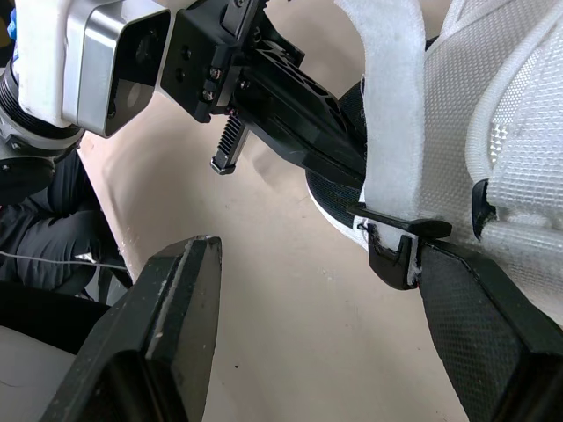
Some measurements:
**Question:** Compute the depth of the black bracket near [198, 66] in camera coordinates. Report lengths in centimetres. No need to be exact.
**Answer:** The camera is 14 centimetres from the black bracket near [198, 66].

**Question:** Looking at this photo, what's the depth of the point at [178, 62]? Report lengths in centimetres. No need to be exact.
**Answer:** 15 centimetres.

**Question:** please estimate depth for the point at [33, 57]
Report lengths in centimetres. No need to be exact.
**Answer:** I'd estimate 11 centimetres.

